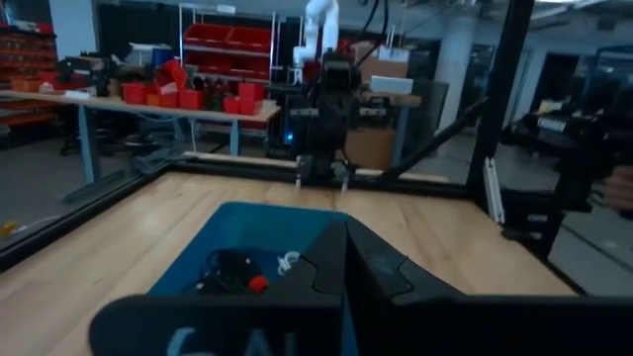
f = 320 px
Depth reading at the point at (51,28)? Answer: 396 cm
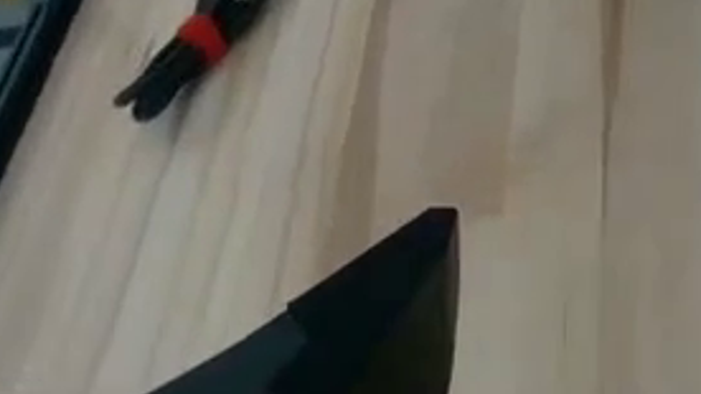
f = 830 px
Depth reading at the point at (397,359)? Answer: 8 cm
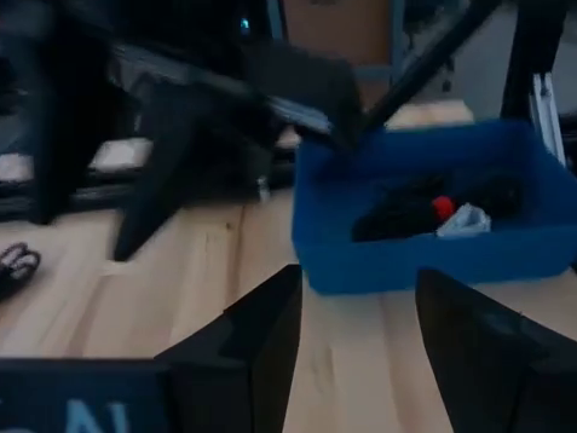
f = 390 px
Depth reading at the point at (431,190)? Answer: 41 cm
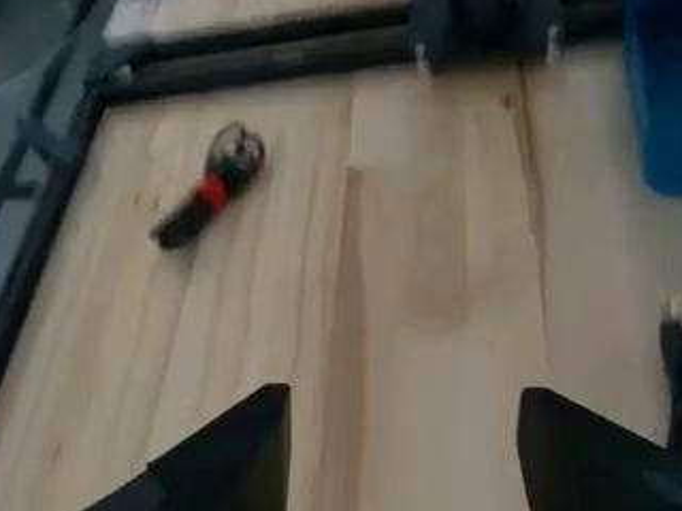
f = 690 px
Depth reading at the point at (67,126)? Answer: 65 cm
